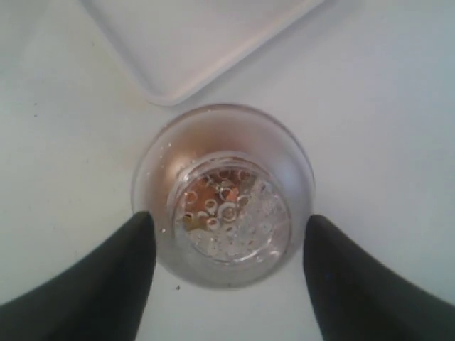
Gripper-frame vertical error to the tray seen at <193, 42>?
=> up by 58 mm
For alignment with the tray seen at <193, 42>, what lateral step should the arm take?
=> left by 30 mm
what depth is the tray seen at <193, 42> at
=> about 324 mm
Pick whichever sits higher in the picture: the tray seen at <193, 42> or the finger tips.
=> the tray seen at <193, 42>
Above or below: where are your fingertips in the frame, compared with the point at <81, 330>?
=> above
